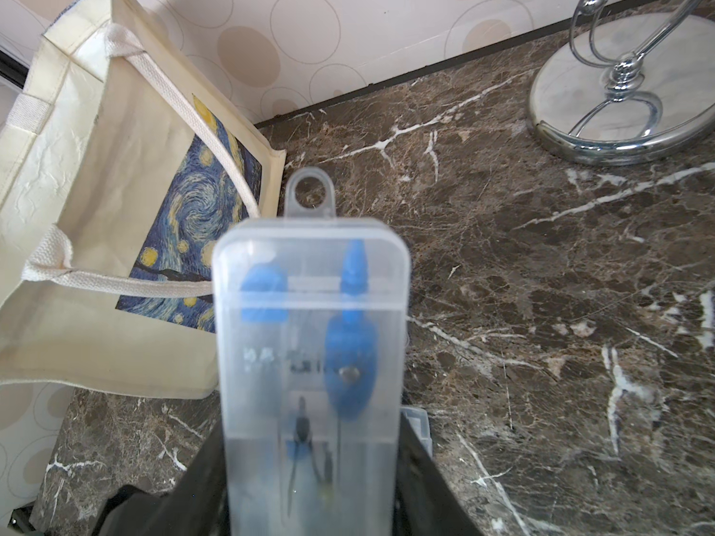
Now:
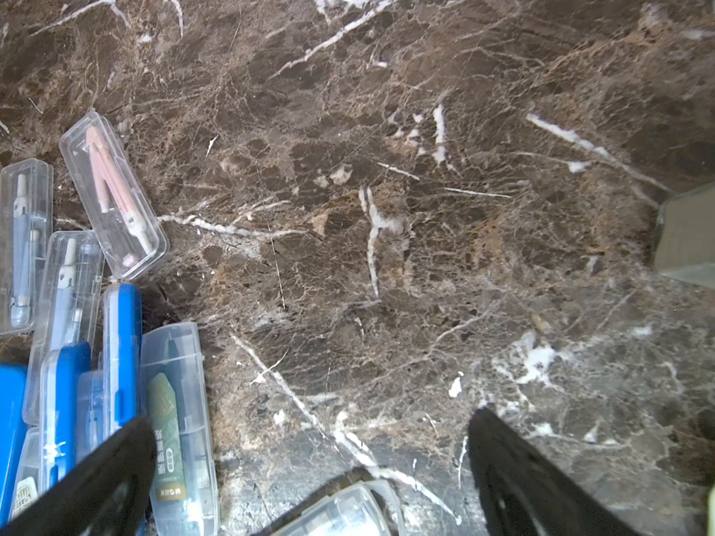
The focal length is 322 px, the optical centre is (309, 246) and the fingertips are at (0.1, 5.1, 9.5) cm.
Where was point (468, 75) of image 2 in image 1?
out of view
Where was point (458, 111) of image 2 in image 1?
out of view
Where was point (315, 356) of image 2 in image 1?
[541, 484]
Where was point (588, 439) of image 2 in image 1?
out of view
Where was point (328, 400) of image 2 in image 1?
[551, 531]
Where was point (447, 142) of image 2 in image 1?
out of view
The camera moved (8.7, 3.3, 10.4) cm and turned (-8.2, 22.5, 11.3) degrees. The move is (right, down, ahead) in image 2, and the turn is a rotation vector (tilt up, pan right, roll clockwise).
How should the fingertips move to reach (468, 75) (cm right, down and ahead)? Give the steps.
Match in image 1: out of view, so can't triangulate
Depth by eye ≈ 21.9 cm
Right of the camera ≈ 10.8 cm
Down from the camera ≈ -10.9 cm
Offset = (right, down, depth) - fingertips = (10.8, -10.9, 21.9) - (0.1, 5.1, 9.5) = (10.7, -16.0, 12.4) cm
Would the fingertips close on that exact spot? no
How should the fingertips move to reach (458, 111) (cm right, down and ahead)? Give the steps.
Match in image 1: out of view, so can't triangulate
Depth by eye ≈ 21.7 cm
Right of the camera ≈ 10.1 cm
Down from the camera ≈ -8.5 cm
Offset = (right, down, depth) - fingertips = (10.1, -8.5, 21.7) - (0.1, 5.1, 9.5) = (10.0, -13.6, 12.2) cm
Would the fingertips close on that exact spot? no
